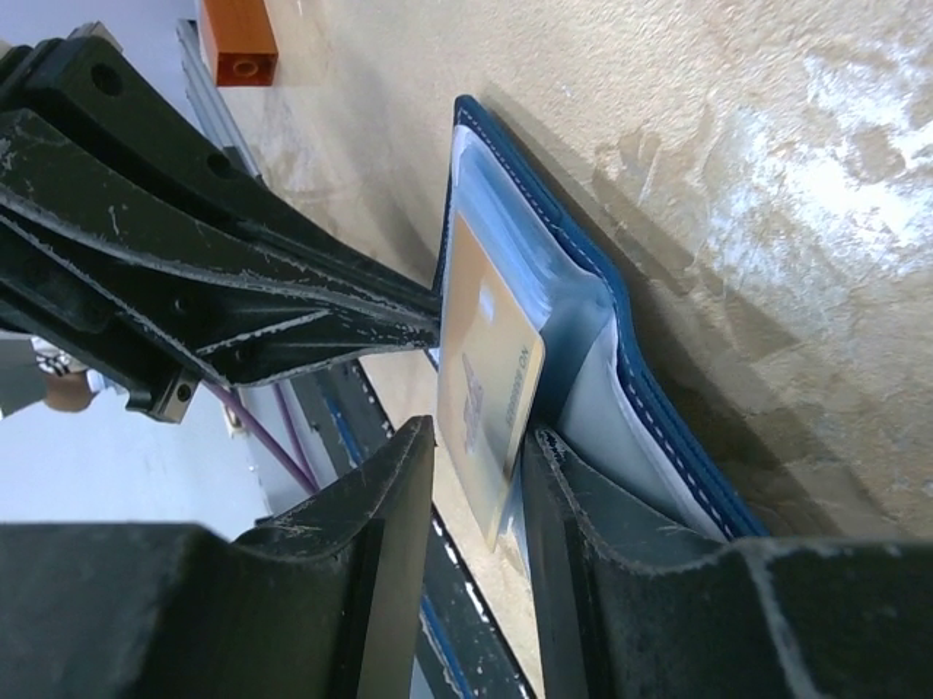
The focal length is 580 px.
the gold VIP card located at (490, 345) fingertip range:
0.02 m.
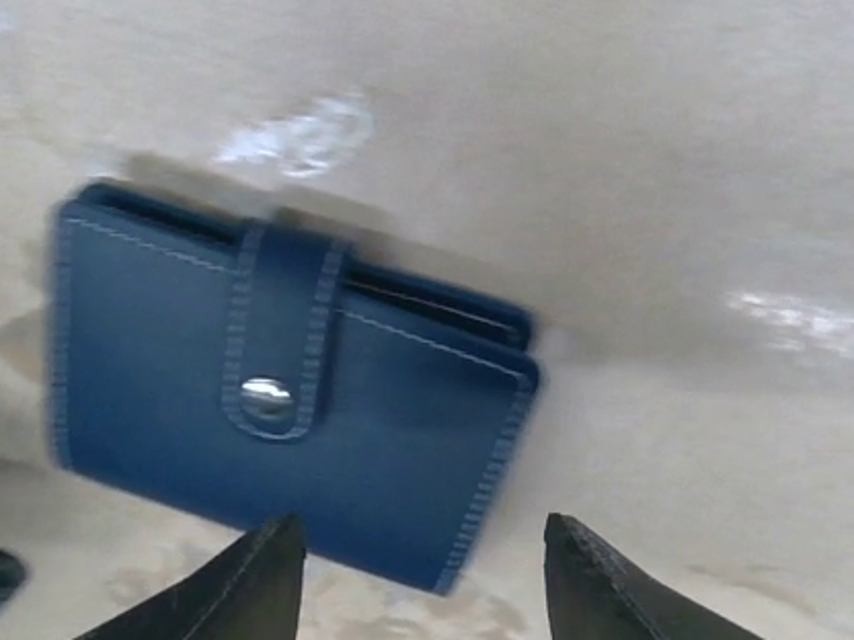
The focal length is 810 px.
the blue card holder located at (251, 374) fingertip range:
0.05 m.
